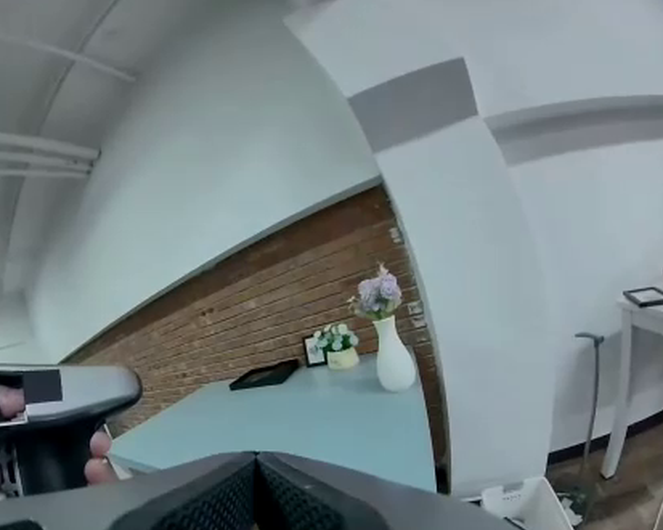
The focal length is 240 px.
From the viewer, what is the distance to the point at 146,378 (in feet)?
4.706

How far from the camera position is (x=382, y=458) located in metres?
0.366

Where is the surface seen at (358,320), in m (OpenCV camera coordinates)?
(0.127, 0.242, 1.093)

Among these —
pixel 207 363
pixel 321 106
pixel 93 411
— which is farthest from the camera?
pixel 207 363

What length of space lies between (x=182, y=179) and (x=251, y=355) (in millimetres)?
1067

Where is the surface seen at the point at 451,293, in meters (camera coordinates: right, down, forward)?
(0.406, 0.079, 0.824)

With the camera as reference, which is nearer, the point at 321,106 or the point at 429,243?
the point at 429,243

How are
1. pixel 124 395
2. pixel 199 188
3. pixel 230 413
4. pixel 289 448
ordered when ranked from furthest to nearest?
1. pixel 199 188
2. pixel 230 413
3. pixel 289 448
4. pixel 124 395

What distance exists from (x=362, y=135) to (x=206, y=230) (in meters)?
0.823

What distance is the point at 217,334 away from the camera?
1.267m

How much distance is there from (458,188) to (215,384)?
1492mm

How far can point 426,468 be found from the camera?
31.9cm

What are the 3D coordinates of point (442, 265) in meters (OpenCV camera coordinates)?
(0.370, -0.008, 0.836)

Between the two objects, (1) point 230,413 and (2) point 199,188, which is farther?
(2) point 199,188

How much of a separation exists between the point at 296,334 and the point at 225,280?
1.655 feet

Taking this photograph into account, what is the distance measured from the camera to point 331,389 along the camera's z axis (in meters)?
0.760

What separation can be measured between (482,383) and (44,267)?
13.950 feet

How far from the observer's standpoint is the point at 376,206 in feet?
3.585

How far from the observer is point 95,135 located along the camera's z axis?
4.707 ft

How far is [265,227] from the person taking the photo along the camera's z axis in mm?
1063

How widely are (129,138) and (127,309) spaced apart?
4.088 ft

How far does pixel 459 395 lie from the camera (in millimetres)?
792

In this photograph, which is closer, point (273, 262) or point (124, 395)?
point (124, 395)
